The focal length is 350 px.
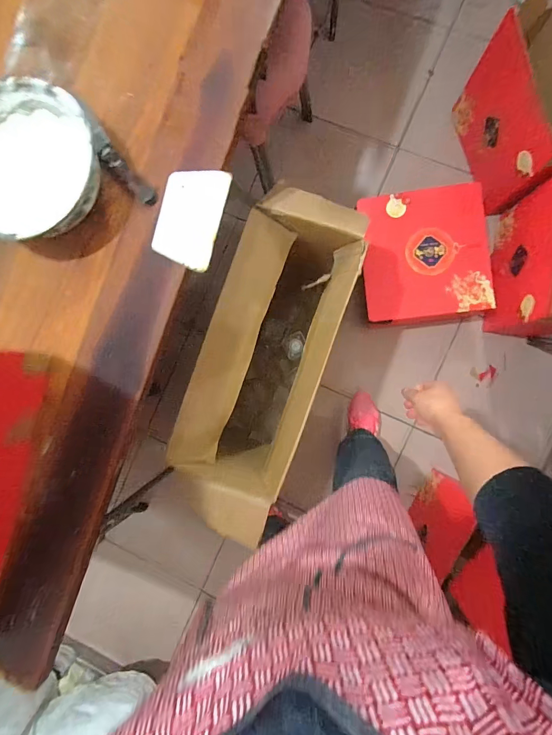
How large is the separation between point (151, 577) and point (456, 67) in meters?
2.090

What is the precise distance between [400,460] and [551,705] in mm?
1081

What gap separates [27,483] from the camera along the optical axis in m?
0.573

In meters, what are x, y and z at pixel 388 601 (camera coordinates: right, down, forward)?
(0.136, 0.282, 0.427)

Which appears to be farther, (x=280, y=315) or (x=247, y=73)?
(x=280, y=315)

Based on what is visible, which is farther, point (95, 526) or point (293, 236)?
point (293, 236)

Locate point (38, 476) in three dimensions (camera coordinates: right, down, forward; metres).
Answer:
(-0.390, 0.180, 0.583)

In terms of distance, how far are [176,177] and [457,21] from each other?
3.919 ft

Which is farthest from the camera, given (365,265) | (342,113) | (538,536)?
(342,113)

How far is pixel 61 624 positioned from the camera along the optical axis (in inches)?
23.35

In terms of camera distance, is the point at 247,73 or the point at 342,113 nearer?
the point at 247,73

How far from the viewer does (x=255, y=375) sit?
3.705ft

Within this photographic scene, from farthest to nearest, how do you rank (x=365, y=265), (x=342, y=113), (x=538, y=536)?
(x=342, y=113) > (x=365, y=265) > (x=538, y=536)

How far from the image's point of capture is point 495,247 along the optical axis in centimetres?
110.4

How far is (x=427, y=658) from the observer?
36.9cm

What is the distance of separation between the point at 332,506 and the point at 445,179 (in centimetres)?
118.1

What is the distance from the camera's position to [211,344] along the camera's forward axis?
2.377 ft

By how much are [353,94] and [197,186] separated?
39.17 inches

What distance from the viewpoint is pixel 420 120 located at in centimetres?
117.1

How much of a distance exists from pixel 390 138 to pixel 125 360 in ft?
3.802

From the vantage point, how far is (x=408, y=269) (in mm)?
1006

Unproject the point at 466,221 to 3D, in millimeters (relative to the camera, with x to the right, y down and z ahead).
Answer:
(534, -410, 994)

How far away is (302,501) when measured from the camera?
115.7cm
